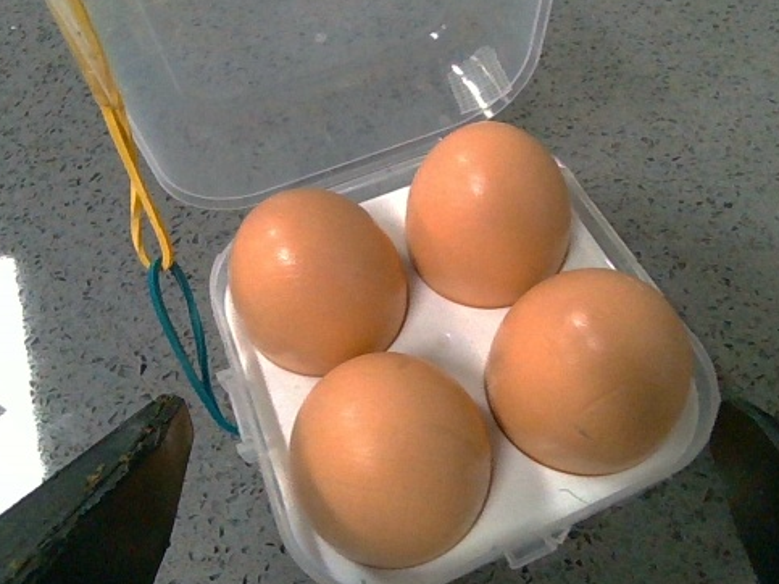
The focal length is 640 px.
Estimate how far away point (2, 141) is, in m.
0.25
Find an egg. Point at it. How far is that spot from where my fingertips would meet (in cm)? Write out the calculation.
Where the fingertips would meet: pixel (439, 417), depth ≈ 10.0 cm
Egg: pixel (589, 360), depth ≈ 12.2 cm
Ahead = object depth - fingertip depth = 12.2 - 10.0 = 2.2 cm
Right of the fingertips ≈ 3.0 cm
Down from the fingertips ≈ -0.6 cm
Straight-line distance = √(ahead² + right² + down²) = √(2.2² + 3.0² + (-0.6)²) = 3.8 cm
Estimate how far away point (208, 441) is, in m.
0.18
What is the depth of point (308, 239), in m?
0.14
